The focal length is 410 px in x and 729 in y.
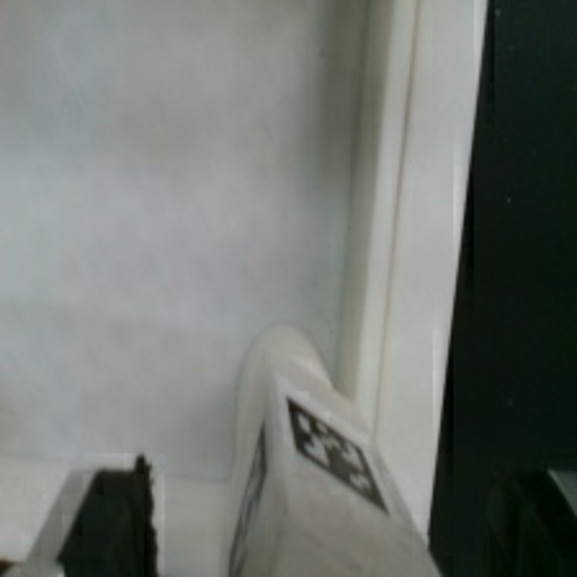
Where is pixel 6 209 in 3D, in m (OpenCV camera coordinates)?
(-0.095, -0.014, 0.135)

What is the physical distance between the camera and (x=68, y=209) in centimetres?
13.7

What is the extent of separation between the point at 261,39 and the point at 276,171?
0.025m

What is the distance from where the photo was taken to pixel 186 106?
0.139 m

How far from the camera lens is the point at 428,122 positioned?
0.400 feet

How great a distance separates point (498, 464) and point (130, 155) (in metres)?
0.153

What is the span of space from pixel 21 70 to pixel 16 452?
7.3 centimetres

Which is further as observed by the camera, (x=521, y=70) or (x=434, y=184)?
(x=521, y=70)

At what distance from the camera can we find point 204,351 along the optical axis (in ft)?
0.478

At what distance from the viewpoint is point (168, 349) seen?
14.4cm

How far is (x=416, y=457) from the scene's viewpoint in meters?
0.128

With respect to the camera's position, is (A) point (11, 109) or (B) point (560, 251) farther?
(B) point (560, 251)

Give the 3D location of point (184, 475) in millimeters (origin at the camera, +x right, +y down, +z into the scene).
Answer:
(-39, 39, 148)

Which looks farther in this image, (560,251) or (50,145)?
(560,251)

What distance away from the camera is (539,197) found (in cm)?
15.5

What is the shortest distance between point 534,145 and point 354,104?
7.0 centimetres

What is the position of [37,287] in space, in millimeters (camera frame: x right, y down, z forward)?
(-86, 1, 138)

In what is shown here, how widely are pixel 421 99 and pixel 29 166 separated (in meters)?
0.126

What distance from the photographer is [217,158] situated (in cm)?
14.1

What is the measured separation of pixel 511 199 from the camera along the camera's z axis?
0.154 meters

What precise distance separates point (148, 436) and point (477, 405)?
12.4cm
